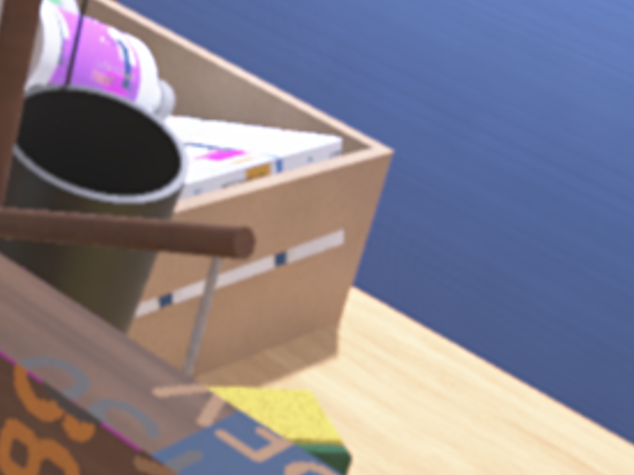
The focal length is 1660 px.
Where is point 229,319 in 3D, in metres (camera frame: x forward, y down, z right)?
(0.953, 0.047, -0.050)

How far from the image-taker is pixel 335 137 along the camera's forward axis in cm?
102.5

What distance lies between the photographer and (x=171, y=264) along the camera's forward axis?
879 millimetres

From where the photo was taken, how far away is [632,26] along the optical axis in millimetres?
1286

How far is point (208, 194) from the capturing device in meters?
0.888

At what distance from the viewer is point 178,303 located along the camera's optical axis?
0.903m

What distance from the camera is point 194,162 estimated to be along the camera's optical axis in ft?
3.078

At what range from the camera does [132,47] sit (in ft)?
3.192

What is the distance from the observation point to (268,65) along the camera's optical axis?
1480 mm

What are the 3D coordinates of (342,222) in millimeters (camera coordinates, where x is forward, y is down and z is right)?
(1004, -9, 15)

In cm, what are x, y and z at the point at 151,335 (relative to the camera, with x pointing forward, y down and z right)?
(89.6, 5.3, -8.9)

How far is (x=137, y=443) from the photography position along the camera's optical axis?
220 millimetres
